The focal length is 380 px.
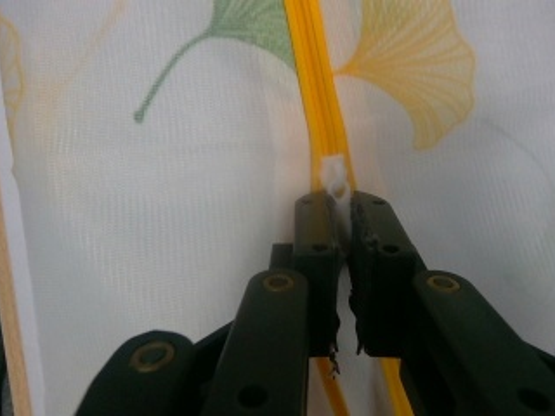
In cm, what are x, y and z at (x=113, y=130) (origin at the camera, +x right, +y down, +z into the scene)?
(-4.7, -2.2, 11.1)

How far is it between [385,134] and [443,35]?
34mm

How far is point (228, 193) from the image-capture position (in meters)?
0.10

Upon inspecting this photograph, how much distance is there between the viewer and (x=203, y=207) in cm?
11.4

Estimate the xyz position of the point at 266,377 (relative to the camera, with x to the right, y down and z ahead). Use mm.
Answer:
(-1, 23, 51)

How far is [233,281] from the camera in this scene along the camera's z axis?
0.348 feet

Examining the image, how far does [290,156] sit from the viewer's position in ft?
0.31

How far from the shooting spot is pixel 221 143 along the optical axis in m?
0.11

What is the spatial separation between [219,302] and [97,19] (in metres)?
0.09

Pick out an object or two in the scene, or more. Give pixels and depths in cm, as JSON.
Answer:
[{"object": "zipper", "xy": [307, 78], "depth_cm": 9.4}]

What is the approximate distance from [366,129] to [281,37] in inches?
1.24

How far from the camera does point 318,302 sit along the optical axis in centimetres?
7.6

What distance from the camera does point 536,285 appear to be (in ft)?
0.35

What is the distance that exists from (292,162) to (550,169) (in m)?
0.08

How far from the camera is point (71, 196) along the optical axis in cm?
11.1
